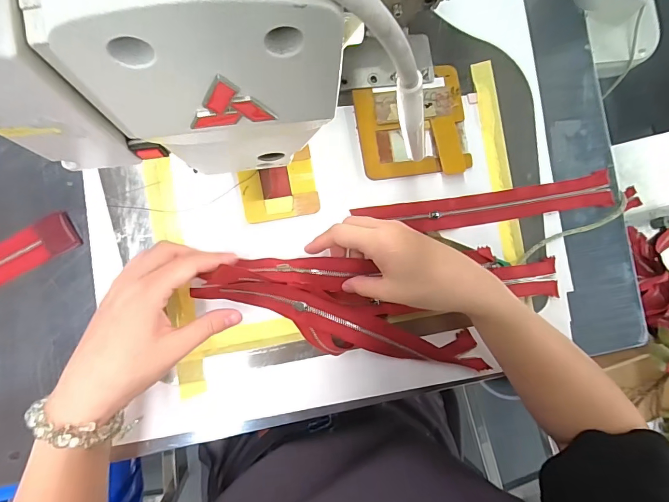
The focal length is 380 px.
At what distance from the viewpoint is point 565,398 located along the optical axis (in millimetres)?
315

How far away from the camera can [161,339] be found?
265 millimetres

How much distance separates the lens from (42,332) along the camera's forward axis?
334mm

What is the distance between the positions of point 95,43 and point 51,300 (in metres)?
0.30

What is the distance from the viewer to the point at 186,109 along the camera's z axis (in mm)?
162

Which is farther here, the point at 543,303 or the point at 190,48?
the point at 543,303

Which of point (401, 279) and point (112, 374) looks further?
point (401, 279)

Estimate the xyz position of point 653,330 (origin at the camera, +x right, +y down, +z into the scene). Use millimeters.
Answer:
(520, 130, 627)

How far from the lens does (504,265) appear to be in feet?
1.29

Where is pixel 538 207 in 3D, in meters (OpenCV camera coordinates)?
(0.219, -0.047, 0.412)

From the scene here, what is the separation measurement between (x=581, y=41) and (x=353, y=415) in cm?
49.6

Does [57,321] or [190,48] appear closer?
[190,48]

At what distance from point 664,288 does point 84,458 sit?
86.2 cm

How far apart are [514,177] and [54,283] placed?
1.494 ft

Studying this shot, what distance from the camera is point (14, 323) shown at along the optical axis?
331 millimetres

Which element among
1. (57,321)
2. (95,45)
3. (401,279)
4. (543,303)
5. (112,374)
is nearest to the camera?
(95,45)

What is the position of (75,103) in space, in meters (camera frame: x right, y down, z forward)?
(-0.108, -0.062, 0.161)

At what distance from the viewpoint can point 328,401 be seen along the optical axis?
368 millimetres

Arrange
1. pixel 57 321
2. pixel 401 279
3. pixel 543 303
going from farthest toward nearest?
1. pixel 543 303
2. pixel 57 321
3. pixel 401 279

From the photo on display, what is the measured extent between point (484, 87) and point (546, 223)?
161 millimetres

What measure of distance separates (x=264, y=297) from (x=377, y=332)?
0.11 metres

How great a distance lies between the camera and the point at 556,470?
1.071ft

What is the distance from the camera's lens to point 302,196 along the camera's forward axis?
368 mm
